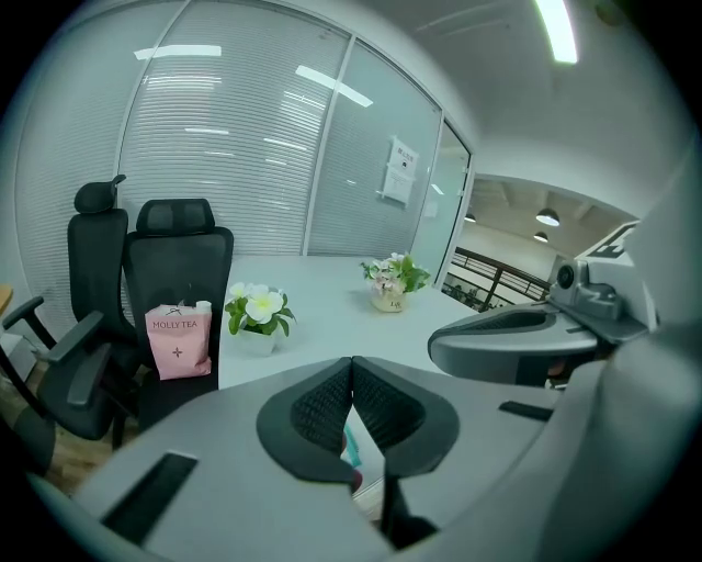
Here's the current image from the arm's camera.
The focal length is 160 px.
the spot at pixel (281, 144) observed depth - 699 millimetres.
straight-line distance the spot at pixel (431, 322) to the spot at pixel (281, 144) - 1094 millimetres.
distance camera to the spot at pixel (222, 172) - 610 millimetres.
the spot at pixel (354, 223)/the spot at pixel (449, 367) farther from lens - The spot at pixel (354, 223).
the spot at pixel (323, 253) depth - 1109 millimetres.
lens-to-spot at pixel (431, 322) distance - 553 millimetres.
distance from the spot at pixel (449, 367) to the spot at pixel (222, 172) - 1027 millimetres.
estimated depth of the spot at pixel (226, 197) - 668 millimetres.
